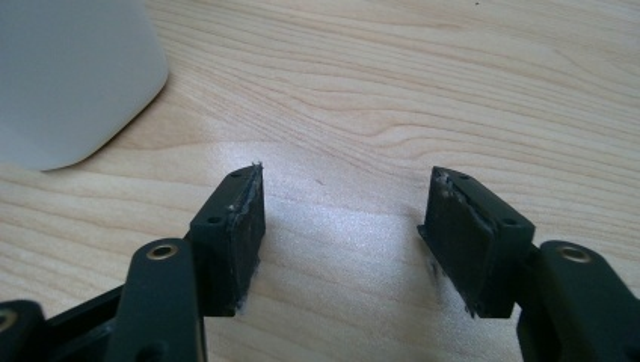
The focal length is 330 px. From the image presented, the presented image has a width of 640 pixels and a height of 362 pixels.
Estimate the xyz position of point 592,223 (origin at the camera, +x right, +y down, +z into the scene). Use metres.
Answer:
(0.093, 0.015, 0.111)

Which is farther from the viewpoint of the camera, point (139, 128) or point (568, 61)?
point (568, 61)

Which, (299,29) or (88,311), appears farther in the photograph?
(299,29)

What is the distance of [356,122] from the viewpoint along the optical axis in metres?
0.130

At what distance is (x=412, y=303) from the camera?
3.86 inches

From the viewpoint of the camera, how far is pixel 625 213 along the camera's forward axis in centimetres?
11.3

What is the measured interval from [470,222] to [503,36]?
126mm

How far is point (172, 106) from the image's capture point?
13.3 centimetres

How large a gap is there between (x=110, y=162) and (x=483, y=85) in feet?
0.503

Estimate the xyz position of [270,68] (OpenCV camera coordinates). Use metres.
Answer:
(-0.021, -0.049, 0.144)

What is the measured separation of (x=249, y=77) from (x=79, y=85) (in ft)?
0.202

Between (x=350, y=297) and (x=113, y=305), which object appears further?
(x=350, y=297)

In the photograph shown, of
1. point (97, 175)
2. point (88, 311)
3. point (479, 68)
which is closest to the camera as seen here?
point (88, 311)

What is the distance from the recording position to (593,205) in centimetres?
11.4

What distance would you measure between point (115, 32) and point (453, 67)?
0.433 ft

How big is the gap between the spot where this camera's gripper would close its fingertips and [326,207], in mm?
7

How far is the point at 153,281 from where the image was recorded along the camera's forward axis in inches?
2.21

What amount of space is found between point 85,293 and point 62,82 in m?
0.064

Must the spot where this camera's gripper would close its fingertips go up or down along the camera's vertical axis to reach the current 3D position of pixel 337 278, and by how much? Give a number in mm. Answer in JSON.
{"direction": "down", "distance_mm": 24}

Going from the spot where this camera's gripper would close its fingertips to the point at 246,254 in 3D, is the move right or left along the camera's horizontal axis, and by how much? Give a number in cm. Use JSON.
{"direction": "left", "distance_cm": 2.6}

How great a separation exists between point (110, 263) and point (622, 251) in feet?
0.541

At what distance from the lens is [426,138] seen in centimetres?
12.7

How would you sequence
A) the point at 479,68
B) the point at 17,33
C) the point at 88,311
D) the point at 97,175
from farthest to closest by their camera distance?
the point at 479,68, the point at 97,175, the point at 17,33, the point at 88,311

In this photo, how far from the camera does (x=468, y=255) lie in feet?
0.244

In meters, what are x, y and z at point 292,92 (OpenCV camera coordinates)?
(-0.011, -0.037, 0.137)

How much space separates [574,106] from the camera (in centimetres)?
13.6

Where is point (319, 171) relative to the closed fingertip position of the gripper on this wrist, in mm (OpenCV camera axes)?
(-9, -10, 7)
